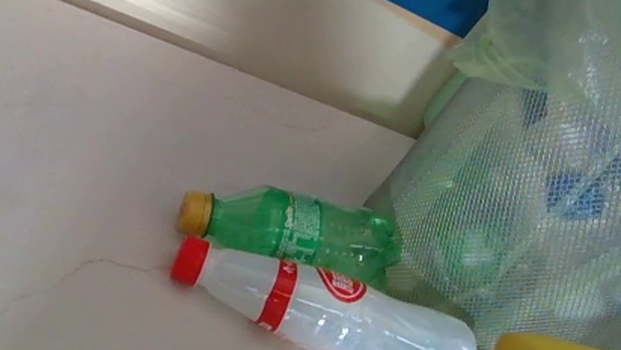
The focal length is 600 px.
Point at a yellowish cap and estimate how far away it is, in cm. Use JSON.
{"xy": [198, 202], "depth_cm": 40.8}
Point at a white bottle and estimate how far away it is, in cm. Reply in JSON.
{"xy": [418, 346], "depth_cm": 37.7}
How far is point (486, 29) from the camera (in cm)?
42.4
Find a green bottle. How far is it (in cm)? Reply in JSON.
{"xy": [267, 221], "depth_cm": 40.2}
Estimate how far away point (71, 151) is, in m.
0.428
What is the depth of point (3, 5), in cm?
52.0
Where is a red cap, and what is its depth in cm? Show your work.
Position in the image: (193, 251)
Edge pixels: (181, 283), (199, 236)
Apparent size = sqrt((199 - 181)^2 + (283 - 236)^2) = 50 px
Physical size: about 3.1 cm
Distance from the camera = focal length * physical size / apparent size = 600 * 3.1 / 50 = 37.2 cm
